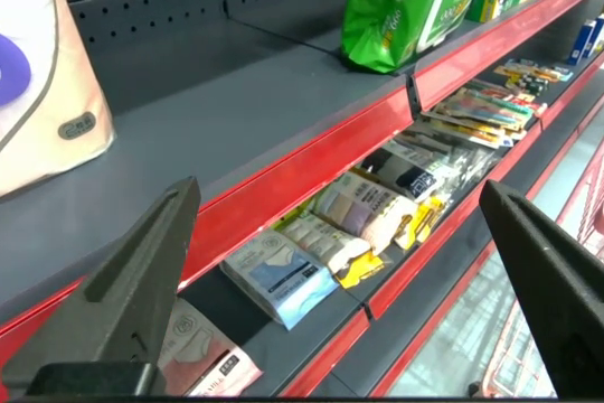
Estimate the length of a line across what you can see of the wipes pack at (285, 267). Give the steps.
Actual span ≈ 12.6 cm
Edges: (255, 300), (302, 250)
Span in pixels = √((302 - 255)² + (300 - 250)²) = 69 px
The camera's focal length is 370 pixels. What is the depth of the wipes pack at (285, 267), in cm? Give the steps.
Distance from the camera = focal length · actual span / span in pixels = 370 · 12.6 / 69 = 67.6 cm
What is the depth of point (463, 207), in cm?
84.9
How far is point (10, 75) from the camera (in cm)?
21.5
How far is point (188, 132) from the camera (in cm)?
30.1
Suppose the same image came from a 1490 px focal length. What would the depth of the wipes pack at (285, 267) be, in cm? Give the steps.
Distance from the camera = focal length · actual span / span in pixels = 1490 · 12.6 / 69 = 272.1 cm
